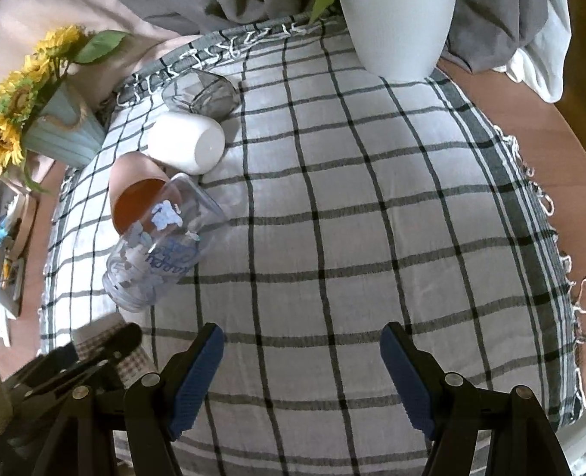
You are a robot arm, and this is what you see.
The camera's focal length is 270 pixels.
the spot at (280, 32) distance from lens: 348 mm
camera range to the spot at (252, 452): 166 mm
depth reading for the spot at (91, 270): 281 mm
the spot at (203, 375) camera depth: 86 mm
